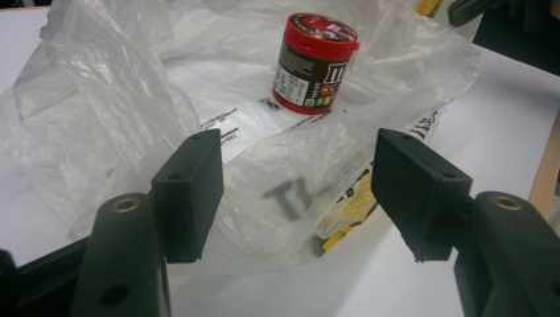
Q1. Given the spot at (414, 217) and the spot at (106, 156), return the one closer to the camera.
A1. Closer: the spot at (414, 217)

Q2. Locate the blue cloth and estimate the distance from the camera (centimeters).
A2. I'd need a view that shows the blue cloth, and this one doesn't.

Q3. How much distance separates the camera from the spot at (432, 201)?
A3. I'd say 7.7 centimetres.

